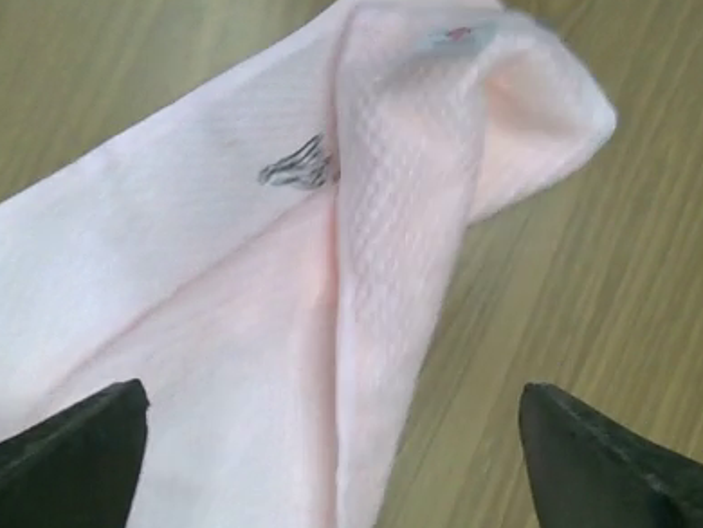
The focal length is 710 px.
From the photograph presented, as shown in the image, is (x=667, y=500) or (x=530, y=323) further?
(x=530, y=323)

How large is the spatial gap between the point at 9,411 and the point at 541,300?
0.708ft

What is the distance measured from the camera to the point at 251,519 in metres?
0.275

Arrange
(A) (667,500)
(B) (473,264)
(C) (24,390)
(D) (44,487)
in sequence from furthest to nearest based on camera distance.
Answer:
1. (B) (473,264)
2. (C) (24,390)
3. (D) (44,487)
4. (A) (667,500)

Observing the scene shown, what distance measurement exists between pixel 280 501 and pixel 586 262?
0.541 feet

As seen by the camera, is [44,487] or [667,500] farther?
[44,487]

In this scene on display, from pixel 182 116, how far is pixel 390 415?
0.139 m

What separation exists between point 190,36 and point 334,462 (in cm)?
17.3

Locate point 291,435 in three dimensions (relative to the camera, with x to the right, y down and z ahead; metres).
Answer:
(-0.024, 0.068, 0.277)

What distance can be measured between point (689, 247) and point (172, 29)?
238 mm

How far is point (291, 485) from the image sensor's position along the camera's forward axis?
277mm

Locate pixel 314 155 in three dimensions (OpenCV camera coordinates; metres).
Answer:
(-0.014, -0.042, 0.279)

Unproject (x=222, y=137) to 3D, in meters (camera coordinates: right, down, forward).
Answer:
(-0.049, -0.047, 0.271)

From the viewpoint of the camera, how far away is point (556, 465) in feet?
0.406

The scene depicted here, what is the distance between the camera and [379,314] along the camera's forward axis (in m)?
0.265

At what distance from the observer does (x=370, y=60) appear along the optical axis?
28.3 cm

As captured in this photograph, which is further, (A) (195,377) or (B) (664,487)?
(A) (195,377)

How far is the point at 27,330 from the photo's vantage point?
257 millimetres

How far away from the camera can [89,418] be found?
120mm

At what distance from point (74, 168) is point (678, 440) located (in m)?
0.283

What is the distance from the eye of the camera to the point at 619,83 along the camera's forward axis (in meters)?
0.308

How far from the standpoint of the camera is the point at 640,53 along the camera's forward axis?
31.0 centimetres

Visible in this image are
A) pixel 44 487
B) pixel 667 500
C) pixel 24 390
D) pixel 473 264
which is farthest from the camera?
pixel 473 264
